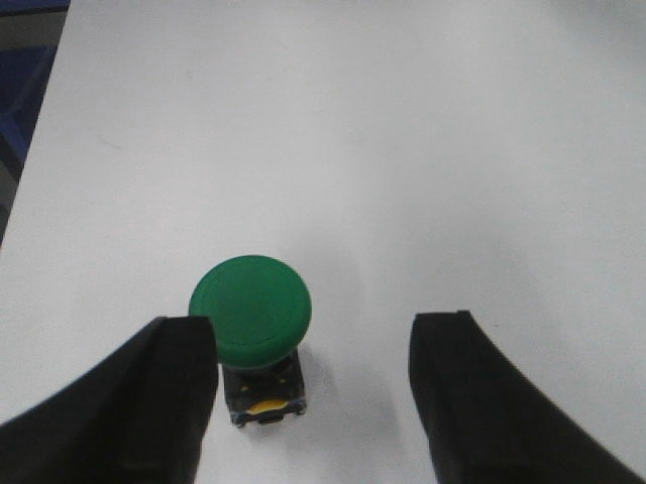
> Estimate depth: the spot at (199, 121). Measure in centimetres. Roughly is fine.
Roughly 31 centimeters from the viewpoint.
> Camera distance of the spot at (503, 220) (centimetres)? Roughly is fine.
Around 26 centimeters.
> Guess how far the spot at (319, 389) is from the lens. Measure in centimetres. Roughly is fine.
Roughly 21 centimeters.
